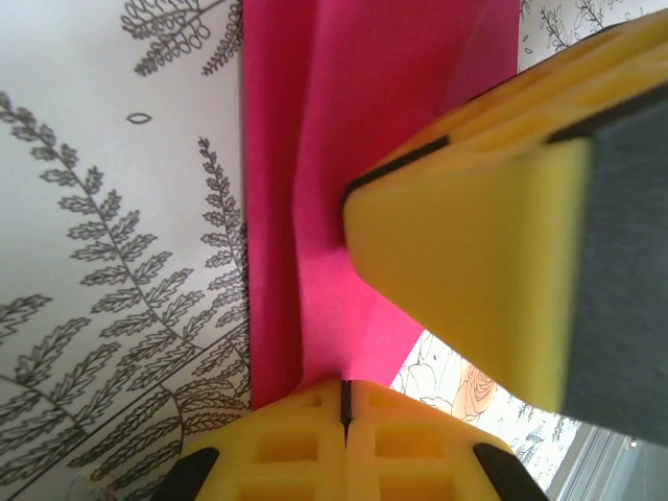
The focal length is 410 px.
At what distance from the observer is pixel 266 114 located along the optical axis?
73mm

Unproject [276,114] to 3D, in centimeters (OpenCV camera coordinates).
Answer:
(-1.1, -2.5, 7.4)

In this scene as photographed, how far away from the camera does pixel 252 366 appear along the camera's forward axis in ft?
0.260

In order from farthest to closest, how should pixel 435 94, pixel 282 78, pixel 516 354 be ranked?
pixel 435 94
pixel 282 78
pixel 516 354

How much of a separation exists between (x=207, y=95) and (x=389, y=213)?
0.118 feet

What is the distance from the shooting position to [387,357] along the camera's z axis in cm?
10.5

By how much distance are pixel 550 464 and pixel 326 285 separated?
0.201 meters

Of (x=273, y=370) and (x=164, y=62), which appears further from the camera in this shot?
(x=273, y=370)

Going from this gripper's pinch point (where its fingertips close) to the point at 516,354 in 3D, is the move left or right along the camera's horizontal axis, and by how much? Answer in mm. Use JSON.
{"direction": "right", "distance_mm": 21}

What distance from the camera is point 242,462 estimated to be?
60 millimetres

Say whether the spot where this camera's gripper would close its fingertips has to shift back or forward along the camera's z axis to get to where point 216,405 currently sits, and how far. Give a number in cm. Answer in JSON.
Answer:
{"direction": "back", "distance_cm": 1.8}

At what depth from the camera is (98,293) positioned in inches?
2.36

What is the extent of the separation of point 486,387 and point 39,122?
151 millimetres

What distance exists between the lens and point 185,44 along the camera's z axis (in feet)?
0.208

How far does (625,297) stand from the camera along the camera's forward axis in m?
0.044

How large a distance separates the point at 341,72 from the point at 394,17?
0.069ft

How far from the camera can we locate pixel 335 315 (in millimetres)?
86

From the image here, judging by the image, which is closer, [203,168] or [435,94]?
[203,168]

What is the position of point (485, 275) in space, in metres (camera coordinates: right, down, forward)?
(0.019, 0.003, 0.051)

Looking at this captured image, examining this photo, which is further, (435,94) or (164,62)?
(435,94)

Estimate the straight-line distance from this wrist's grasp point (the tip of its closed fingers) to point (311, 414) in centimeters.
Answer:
2.1

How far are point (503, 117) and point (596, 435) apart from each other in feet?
0.959

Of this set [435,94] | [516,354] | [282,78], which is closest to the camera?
[516,354]

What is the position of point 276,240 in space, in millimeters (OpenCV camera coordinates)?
(-12, -2, 78)

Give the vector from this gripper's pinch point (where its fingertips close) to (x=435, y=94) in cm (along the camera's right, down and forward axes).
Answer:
(2.3, -7.3, 0.7)

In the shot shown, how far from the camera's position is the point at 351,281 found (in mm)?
87

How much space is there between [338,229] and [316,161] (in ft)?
0.046
